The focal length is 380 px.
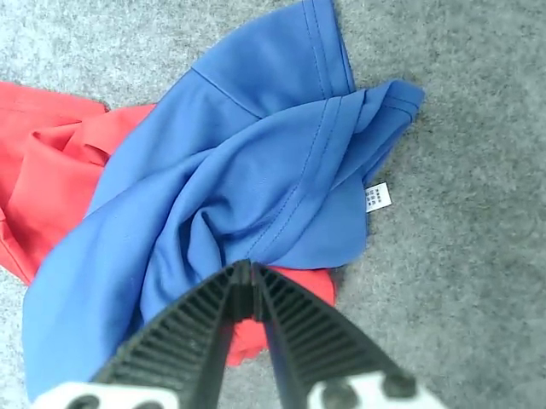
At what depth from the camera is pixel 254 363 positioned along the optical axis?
0.267 m

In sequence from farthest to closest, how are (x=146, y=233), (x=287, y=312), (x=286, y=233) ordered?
(x=286, y=233) → (x=146, y=233) → (x=287, y=312)

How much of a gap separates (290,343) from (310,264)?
0.420 ft

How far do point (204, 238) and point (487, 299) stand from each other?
18.9 cm

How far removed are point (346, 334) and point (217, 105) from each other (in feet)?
0.539

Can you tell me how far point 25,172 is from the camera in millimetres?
239

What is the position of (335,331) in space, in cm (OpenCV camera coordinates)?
(1.6, 3.1, 9.4)

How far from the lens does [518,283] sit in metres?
0.251

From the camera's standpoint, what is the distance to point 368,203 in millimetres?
234

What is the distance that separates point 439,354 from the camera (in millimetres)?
259

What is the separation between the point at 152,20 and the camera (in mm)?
245

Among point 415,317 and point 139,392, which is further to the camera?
point 415,317

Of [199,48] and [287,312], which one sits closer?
[287,312]

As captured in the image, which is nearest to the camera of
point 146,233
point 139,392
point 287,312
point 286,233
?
point 139,392

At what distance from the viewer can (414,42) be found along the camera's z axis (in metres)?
0.237

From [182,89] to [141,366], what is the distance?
17.5cm

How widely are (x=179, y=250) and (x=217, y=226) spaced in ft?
0.076

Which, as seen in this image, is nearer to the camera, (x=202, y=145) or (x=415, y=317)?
(x=202, y=145)

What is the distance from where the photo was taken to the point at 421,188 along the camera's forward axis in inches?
9.72

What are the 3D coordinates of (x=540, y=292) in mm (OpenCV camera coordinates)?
(175, 57, 250)

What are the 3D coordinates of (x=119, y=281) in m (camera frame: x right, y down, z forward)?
(-0.075, 0.037, 0.189)

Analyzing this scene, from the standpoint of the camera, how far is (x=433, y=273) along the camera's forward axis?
253 mm

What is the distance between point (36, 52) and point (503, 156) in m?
0.307
